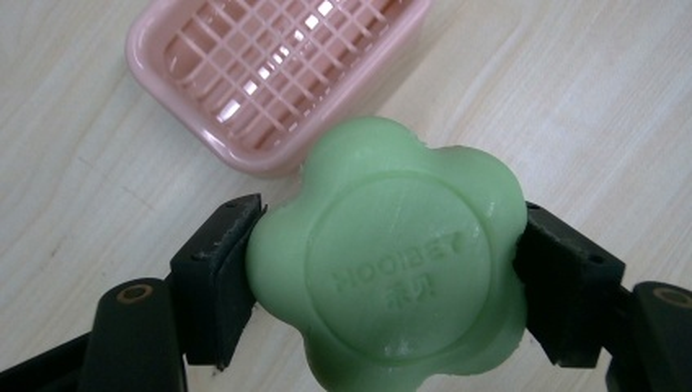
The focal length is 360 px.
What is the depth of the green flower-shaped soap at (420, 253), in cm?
8.0
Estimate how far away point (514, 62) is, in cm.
18.3
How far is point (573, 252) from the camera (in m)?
0.069
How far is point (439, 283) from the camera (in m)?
0.075
